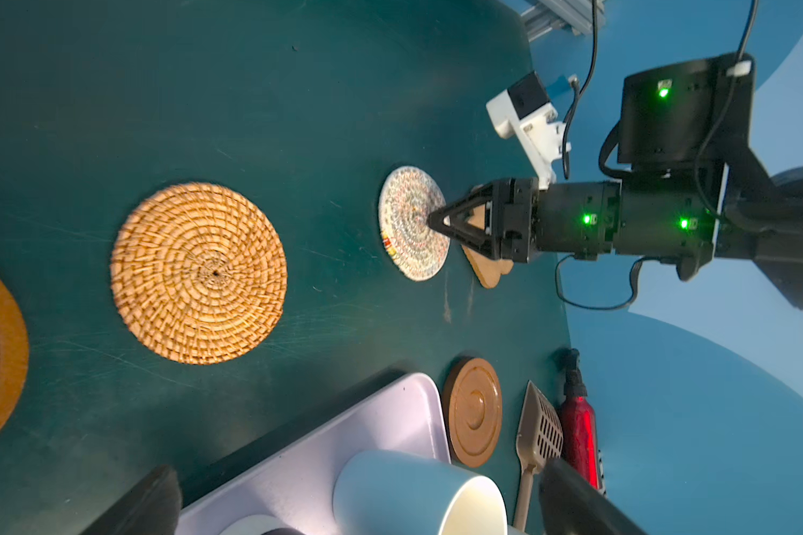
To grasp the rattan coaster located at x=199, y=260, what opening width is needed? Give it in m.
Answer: 0.104 metres.
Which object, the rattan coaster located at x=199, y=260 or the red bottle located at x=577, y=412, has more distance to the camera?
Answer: The red bottle.
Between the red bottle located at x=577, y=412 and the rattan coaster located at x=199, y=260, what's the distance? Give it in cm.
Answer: 56.2 centimetres.
